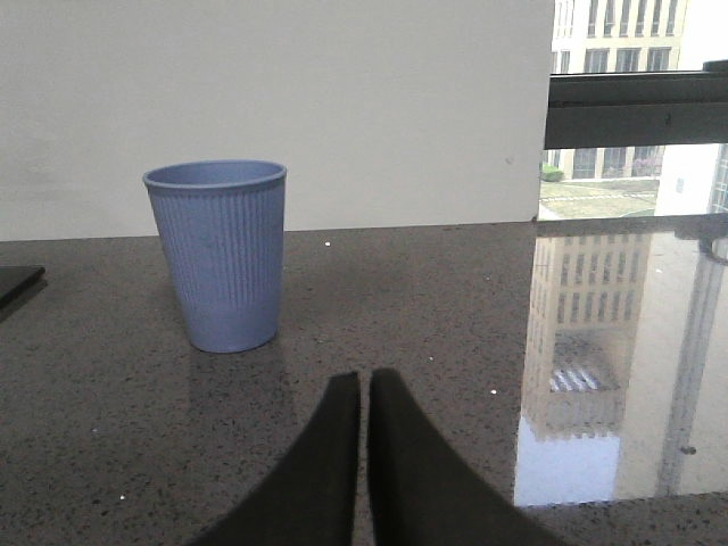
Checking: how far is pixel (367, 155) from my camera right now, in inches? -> 22 inches
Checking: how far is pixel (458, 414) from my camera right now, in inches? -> 11 inches
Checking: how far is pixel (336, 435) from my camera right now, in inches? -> 3 inches
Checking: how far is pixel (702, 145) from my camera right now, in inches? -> 36 inches
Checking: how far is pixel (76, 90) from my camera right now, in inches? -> 21 inches
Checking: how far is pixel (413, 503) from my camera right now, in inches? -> 3 inches
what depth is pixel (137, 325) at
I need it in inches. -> 15 inches
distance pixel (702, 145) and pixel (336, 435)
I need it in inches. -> 40 inches
